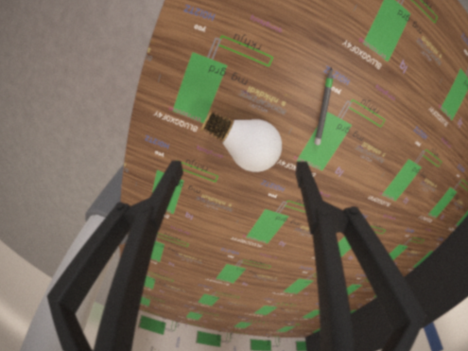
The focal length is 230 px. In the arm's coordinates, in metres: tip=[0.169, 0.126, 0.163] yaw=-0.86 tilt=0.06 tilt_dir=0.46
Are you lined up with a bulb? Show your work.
Bulb: pixel (246, 140)
Spot straight below the gripper: (243, 107)
Offset right in the image ≈ 0.003 m
Offset up in the image ≈ -0.016 m
Image right, in the arm's axes = (cos(yaw), sin(yaw)) = (cos(-0.86), sin(-0.86)) = (0.652, -0.758)
Image up, in the arm's axes = (-sin(yaw), cos(yaw)) = (0.758, 0.652)
Move = offset right × image right + offset up × image up = 0.003 × (0.652, -0.758) + (-0.016) × (0.758, 0.652) = (-0.010, -0.013) m
Target = tip + move = (0.169, 0.126) + (-0.010, -0.013) = (0.159, 0.113) m
Length of the move = √((-0.010)² + (-0.013)²) = 0.016 m
Lined up (within 0.02 m)? 0.016 < 0.02, so yes
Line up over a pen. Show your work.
Pen: pixel (324, 108)
Spot straight below the gripper: (243, 107)
Offset right in the image ≈ 0.088 m
Offset up in the image ≈ 0.004 m
Image right, in the arm's axes = (cos(yaw), sin(yaw)) = (cos(-0.86), sin(-0.86)) = (0.652, -0.758)
Image up, in the arm's axes = (-sin(yaw), cos(yaw)) = (0.758, 0.652)
Move = offset right × image right + offset up × image up = 0.088 × (0.652, -0.758) + 0.004 × (0.758, 0.652) = (0.060, -0.064) m
Target = tip + move = (0.169, 0.126) + (0.060, -0.064) = (0.229, 0.062) m
Length of the move = √(0.060² + (-0.064)²) = 0.088 m
Lined up before the move (within 0.02 m)? 0.088 ≥ 0.02, so no
